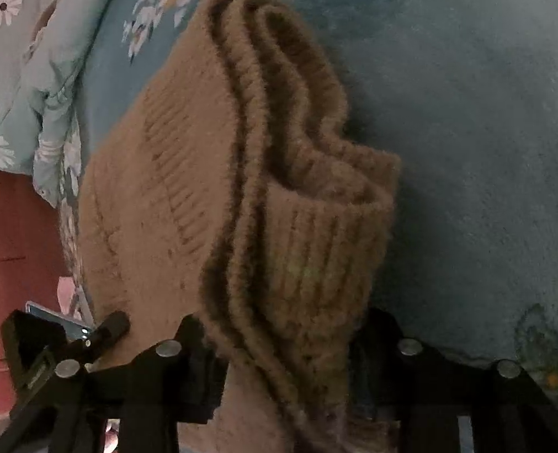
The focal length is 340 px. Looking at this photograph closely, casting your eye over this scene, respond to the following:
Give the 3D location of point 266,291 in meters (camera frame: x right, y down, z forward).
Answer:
(-0.004, 0.019, 0.096)

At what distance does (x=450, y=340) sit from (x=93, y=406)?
10.3 centimetres

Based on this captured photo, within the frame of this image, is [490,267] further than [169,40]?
No

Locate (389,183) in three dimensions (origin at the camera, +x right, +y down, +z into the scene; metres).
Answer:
(0.031, -0.012, 0.091)

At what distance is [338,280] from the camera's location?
89 millimetres

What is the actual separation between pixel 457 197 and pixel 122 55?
0.358 metres

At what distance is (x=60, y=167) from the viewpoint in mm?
712

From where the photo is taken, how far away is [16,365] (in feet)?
0.705

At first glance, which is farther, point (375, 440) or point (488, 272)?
point (375, 440)

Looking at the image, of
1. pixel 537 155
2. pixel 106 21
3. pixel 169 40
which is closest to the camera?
pixel 537 155

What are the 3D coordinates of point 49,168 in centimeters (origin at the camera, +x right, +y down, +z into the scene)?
(-57.0, -13.1, 69.2)

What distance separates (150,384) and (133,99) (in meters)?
0.285

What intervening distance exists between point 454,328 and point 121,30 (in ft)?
1.329

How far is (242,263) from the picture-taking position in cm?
9.6

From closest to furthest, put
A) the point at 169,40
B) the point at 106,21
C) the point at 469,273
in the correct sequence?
1. the point at 469,273
2. the point at 169,40
3. the point at 106,21

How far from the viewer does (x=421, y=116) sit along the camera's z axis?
89mm

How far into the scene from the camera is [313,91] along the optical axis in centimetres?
10.5

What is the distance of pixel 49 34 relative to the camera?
0.389 m

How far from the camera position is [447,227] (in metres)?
0.089

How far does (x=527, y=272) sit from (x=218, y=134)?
0.330 feet

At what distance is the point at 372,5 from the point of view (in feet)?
0.301

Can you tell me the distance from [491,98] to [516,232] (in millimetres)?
36

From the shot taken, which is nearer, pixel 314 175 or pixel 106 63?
pixel 314 175
